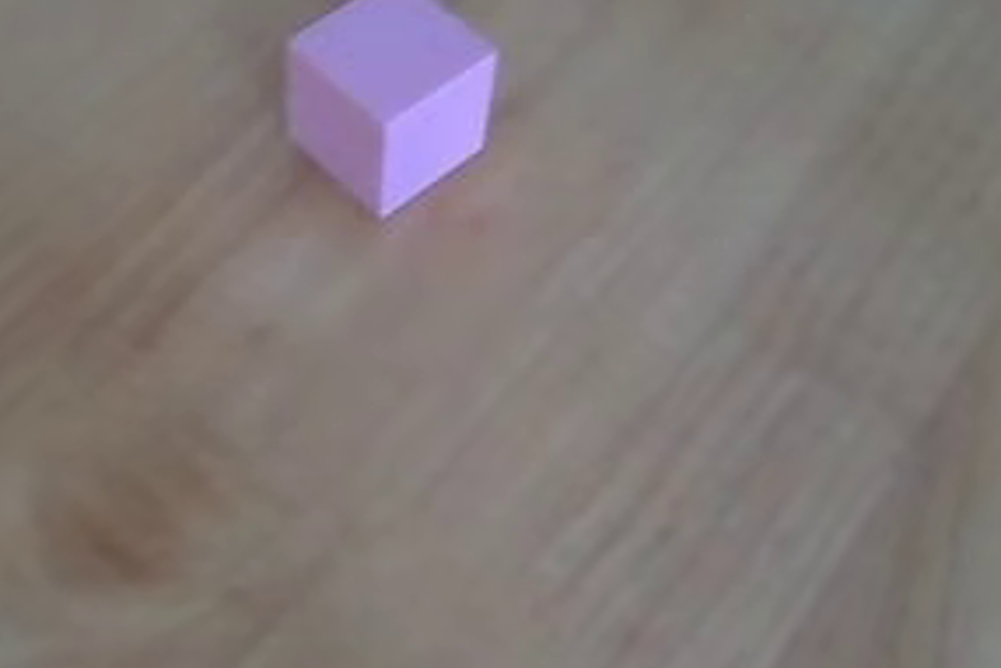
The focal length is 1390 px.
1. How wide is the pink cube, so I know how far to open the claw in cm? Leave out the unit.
4.3
